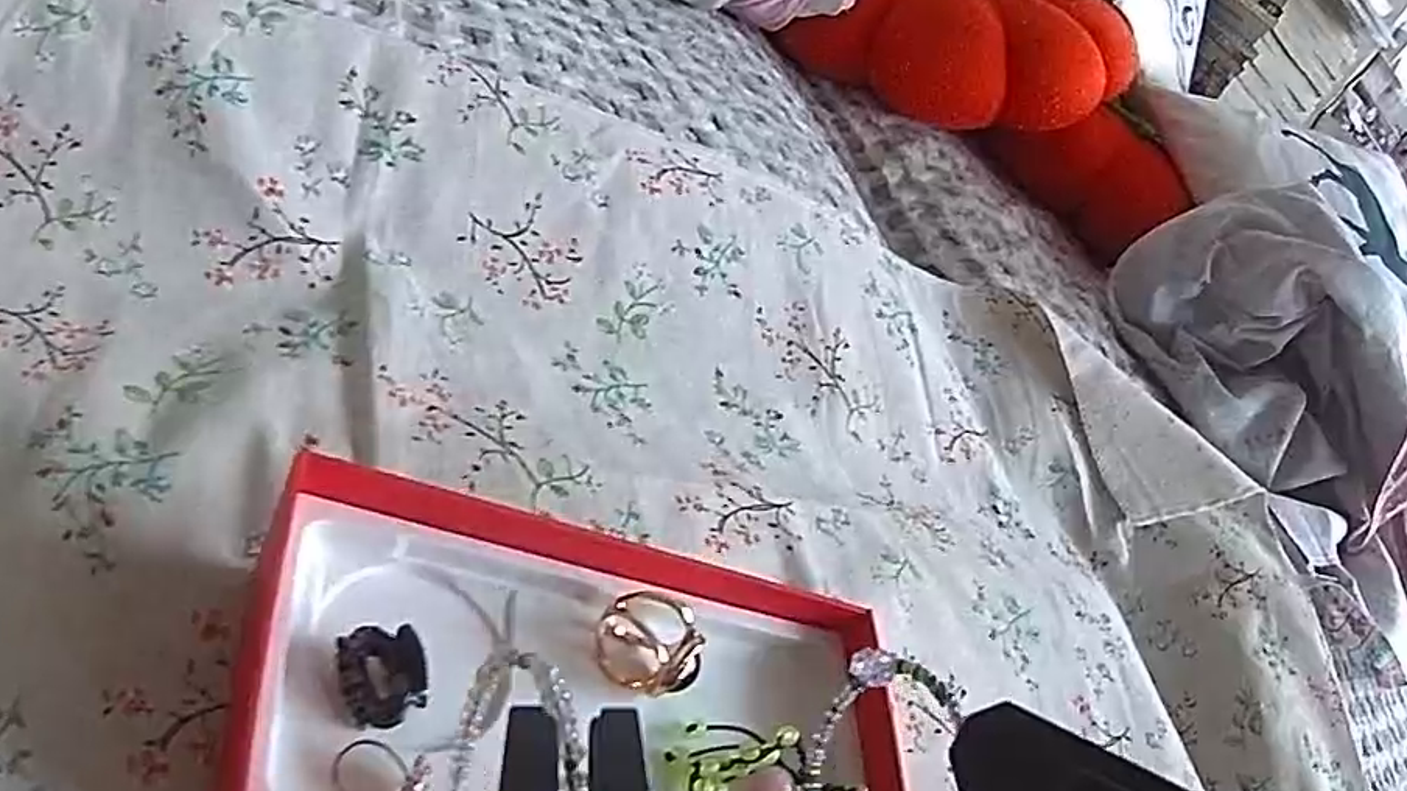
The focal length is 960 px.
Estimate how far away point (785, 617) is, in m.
0.281
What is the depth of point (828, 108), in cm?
74.8
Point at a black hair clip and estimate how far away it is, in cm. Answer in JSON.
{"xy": [378, 660], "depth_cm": 21.3}
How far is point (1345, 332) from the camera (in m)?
0.561
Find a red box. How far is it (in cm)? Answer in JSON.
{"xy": [354, 506], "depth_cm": 23.5}
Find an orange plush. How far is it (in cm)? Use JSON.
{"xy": [1018, 63], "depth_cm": 68.5}
